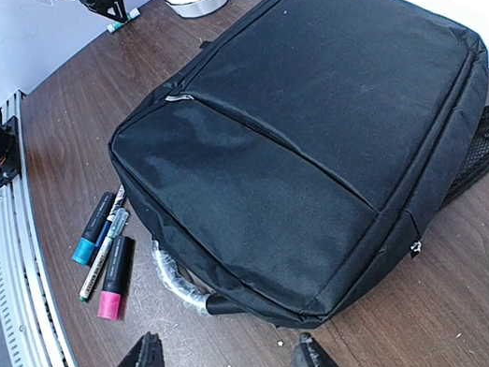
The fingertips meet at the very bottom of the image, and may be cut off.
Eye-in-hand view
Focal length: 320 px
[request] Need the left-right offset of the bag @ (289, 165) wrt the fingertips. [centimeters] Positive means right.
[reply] 5.2
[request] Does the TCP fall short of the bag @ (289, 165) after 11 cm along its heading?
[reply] yes
